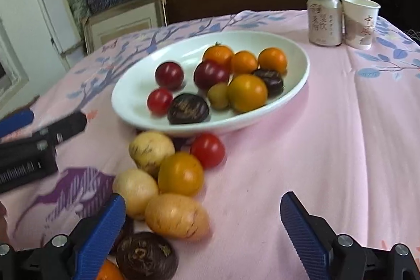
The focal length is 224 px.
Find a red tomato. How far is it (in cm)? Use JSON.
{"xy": [159, 100], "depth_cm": 25.3}
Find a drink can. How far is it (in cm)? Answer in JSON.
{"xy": [324, 19], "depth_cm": 29.6}
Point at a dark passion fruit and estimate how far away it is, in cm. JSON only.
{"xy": [146, 258], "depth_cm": 12.8}
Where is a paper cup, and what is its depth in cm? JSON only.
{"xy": [359, 22], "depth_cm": 26.5}
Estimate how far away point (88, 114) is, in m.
0.33
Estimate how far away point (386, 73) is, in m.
0.23
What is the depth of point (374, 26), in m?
0.26
